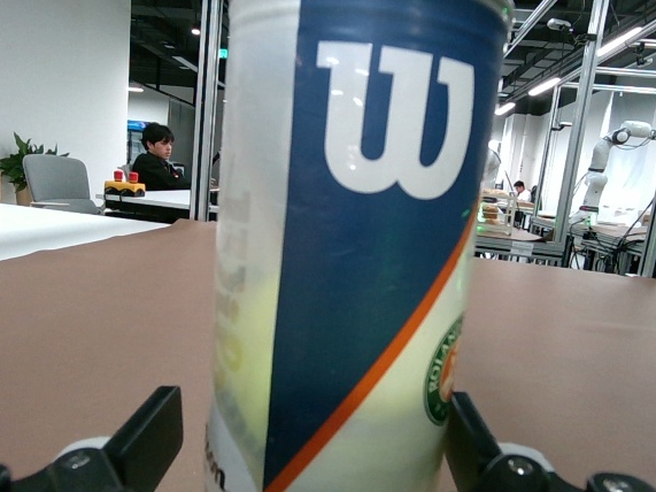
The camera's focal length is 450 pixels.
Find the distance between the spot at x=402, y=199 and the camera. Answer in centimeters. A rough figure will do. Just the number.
10
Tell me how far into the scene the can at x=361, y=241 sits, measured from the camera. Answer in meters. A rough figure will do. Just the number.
0.10
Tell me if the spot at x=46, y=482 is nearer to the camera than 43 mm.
no
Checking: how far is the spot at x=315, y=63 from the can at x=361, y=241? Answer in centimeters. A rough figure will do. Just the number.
4
